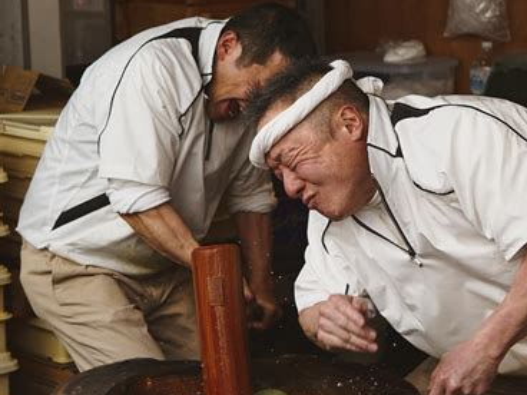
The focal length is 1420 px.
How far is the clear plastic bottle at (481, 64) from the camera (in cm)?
714.8
